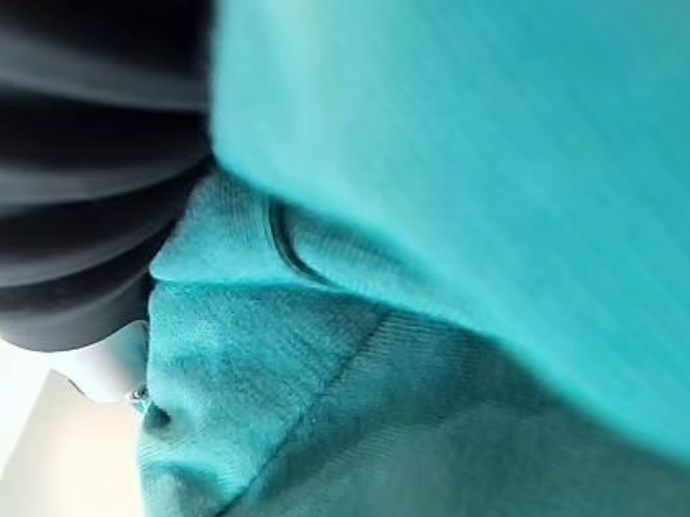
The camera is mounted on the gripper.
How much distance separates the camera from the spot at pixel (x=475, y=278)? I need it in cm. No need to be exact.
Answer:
7
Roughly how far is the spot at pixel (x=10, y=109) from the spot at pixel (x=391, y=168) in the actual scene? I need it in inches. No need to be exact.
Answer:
2
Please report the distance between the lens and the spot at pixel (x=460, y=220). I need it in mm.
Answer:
62
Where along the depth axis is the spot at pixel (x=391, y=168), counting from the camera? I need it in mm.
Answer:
63
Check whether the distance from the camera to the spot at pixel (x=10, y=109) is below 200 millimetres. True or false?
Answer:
true
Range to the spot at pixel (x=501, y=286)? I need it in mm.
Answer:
65
